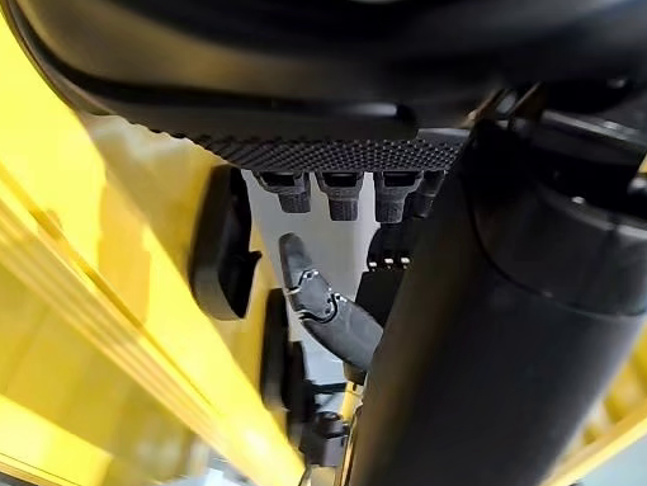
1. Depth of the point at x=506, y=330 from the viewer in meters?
Approximately 0.058 m
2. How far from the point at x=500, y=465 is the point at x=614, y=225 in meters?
Approximately 0.048 m
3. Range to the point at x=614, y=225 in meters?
Approximately 0.047 m
